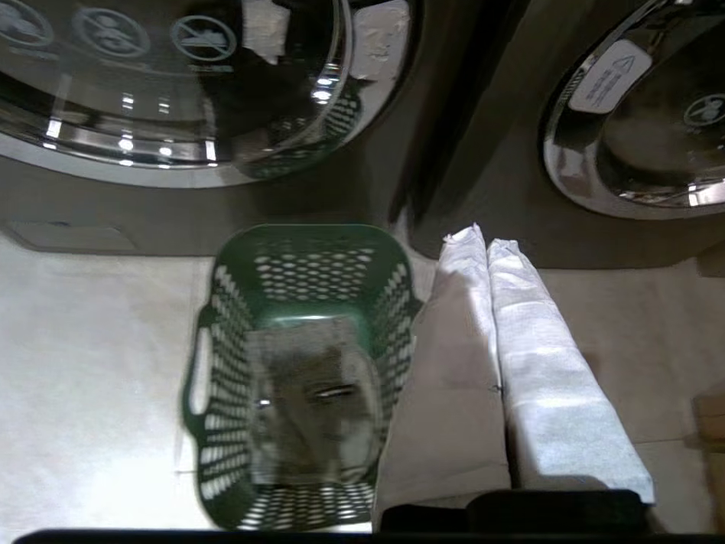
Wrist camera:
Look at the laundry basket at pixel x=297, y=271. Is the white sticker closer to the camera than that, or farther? closer
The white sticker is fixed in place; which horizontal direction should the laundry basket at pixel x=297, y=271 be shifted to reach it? right
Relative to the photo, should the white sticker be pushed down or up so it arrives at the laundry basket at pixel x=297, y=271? down
